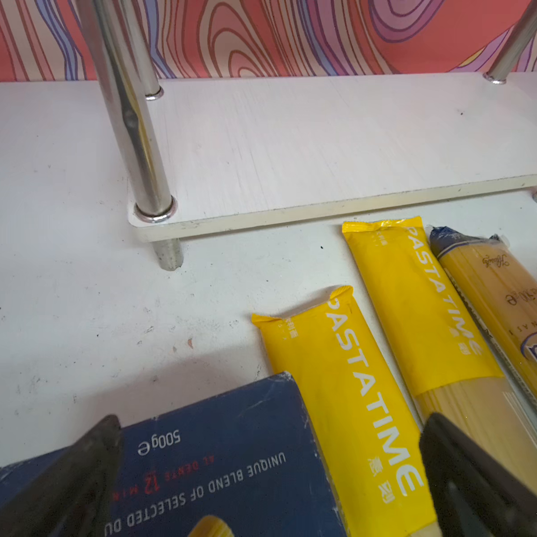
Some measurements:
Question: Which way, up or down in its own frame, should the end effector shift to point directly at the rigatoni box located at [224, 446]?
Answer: down

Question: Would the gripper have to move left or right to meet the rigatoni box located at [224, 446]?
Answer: left

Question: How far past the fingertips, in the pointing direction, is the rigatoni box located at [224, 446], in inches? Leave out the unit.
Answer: 1.1

